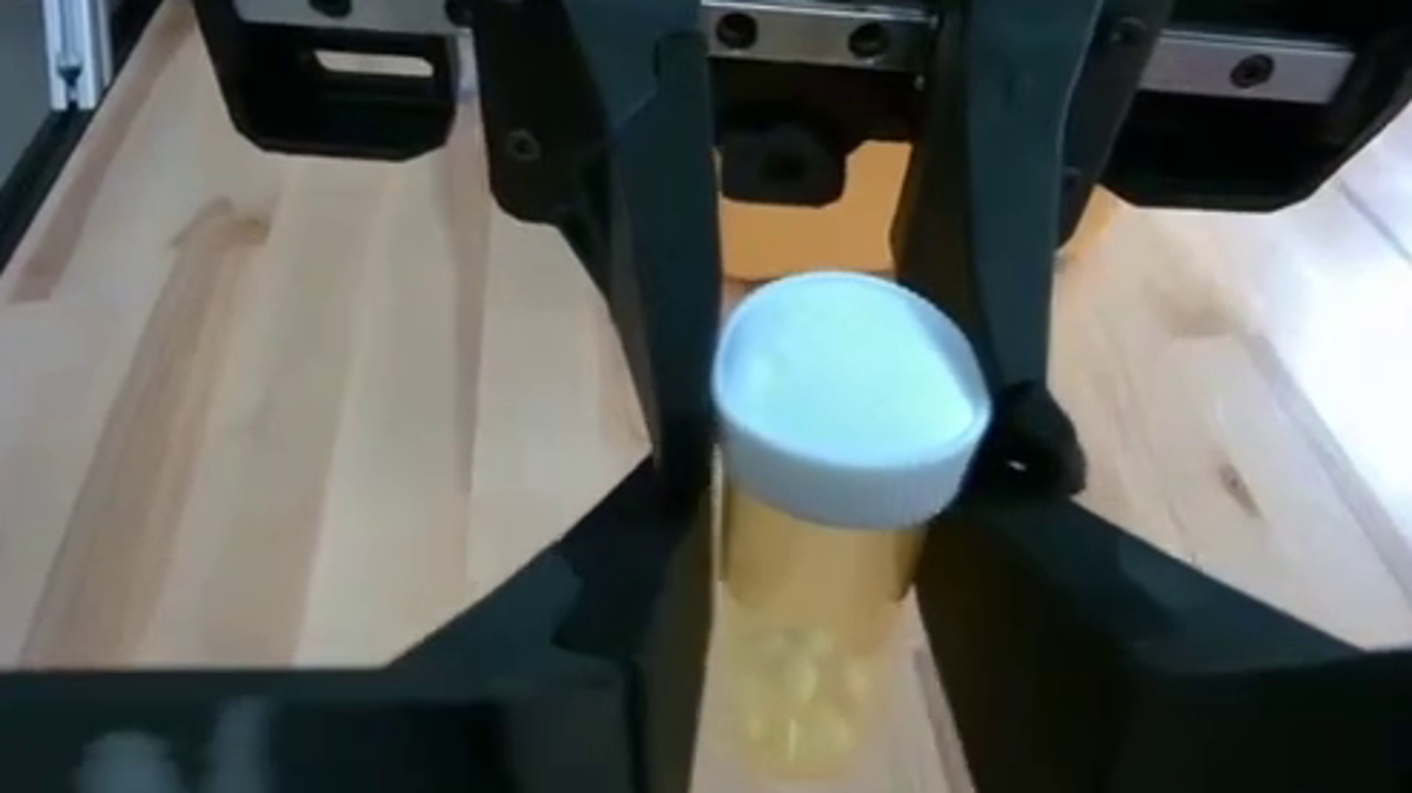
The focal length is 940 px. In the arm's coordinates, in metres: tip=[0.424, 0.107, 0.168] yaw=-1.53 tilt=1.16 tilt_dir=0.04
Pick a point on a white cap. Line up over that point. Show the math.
White cap: pixel (849, 387)
Spot straight below the gripper: (831, 470)
Error right in the image ≈ -0.002 m
Error up in the image ≈ -0.013 m (measured parallel to the ground, though from here the point appears above the landing spot)
Image right, in the arm's axes = (cos(yaw), sin(yaw)) = (cos(-1.53), sin(-1.53)) = (0.041, -0.999)
Image up, in the arm's axes = (-sin(yaw), cos(yaw)) = (0.999, 0.041)
Move = error right × image right + error up × image up = -0.002 × (0.041, -0.999) + (-0.013) × (0.999, 0.041) = (-0.013, 0.001) m
New position = tip + move = (0.424, 0.107) + (-0.013, 0.001) = (0.411, 0.108) m
Distance to move = √((-0.013)² + 0.001²) = 0.013 m
Lined up before the move (within 0.02 m)? 0.013 < 0.02, so yes
